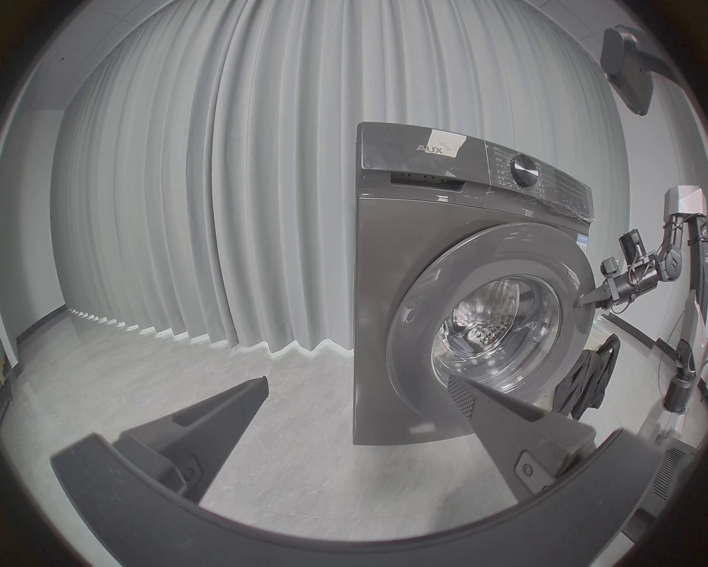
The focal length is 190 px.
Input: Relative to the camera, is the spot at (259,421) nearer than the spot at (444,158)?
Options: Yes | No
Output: No
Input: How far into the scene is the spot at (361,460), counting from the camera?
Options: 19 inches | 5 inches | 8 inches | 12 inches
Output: 19 inches
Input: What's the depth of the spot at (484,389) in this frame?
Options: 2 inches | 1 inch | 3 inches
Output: 3 inches
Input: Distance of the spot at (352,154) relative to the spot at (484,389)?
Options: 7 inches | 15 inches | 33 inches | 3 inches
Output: 33 inches
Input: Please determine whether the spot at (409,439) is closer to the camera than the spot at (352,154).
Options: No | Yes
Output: Yes
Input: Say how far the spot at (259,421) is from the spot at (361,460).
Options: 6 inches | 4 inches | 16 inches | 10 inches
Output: 16 inches
